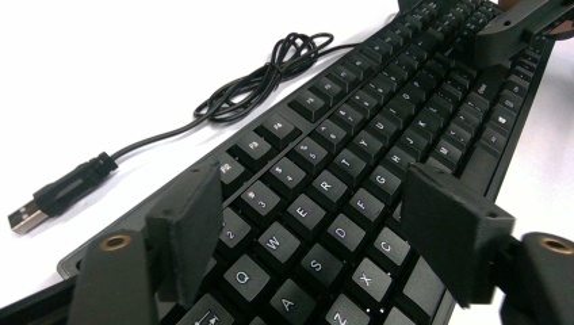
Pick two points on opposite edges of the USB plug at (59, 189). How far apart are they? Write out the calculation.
True size ≈ 1.3 cm
Endpoints: (54, 181), (70, 205)
Size in the image = √((70 − 54)² + (205 − 181)²) = 29 px
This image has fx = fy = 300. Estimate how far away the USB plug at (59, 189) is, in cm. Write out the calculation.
Distance = focal length × true size / size in the image = 300 × 1.3 / 29 = 13.4 cm
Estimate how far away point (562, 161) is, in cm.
21.2
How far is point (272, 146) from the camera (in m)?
0.154
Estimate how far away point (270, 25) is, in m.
0.252
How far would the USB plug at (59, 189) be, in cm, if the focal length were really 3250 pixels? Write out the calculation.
Distance = focal length × true size / size in the image = 3250 × 1.3 / 29 = 145.7 cm
